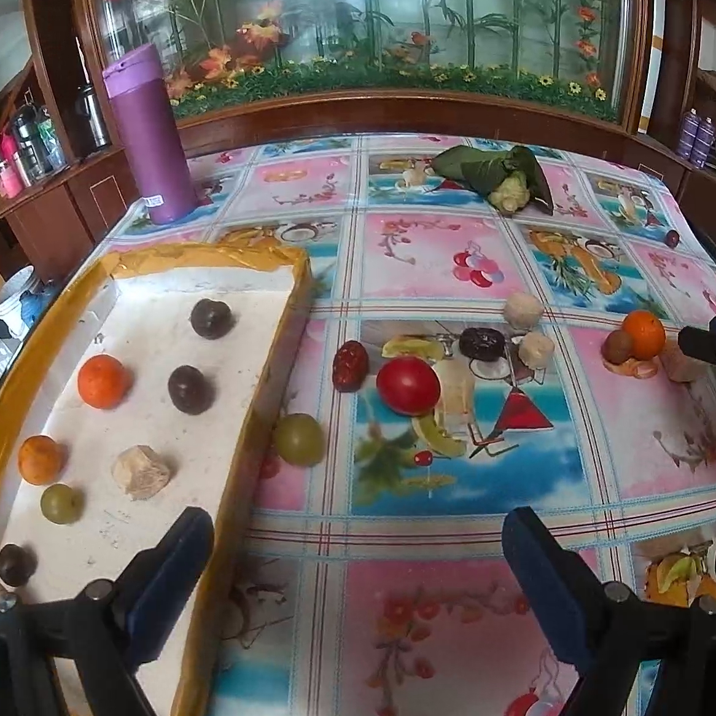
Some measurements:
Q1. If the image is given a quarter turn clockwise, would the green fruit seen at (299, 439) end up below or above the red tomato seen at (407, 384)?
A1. Above.

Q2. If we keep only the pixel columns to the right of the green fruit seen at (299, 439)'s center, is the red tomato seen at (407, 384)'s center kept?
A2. Yes.

